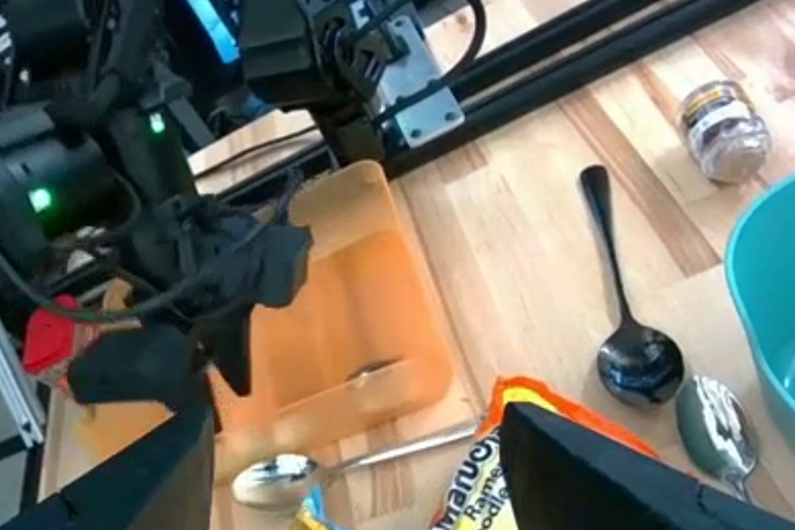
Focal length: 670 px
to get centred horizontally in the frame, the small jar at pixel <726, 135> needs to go left.
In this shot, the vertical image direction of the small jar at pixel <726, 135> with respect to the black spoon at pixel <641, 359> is up.
